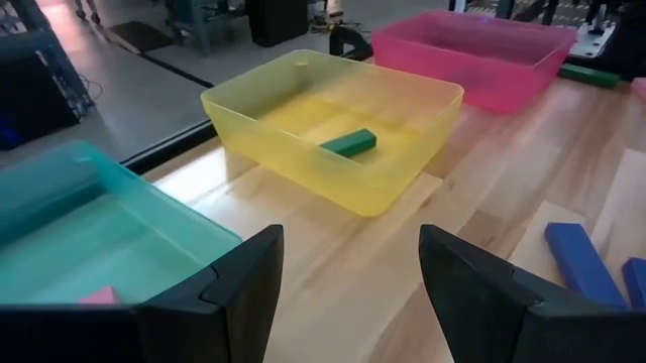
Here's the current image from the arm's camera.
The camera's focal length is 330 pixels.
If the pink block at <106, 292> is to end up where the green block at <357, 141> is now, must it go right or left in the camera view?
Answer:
right
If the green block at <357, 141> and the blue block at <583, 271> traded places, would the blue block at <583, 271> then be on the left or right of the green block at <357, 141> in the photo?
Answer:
left
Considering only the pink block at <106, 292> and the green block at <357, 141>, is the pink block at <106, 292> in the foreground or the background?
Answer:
the foreground
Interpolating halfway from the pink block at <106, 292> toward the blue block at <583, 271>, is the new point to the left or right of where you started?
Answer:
right
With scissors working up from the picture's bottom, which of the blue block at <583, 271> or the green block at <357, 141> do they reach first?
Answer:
the blue block
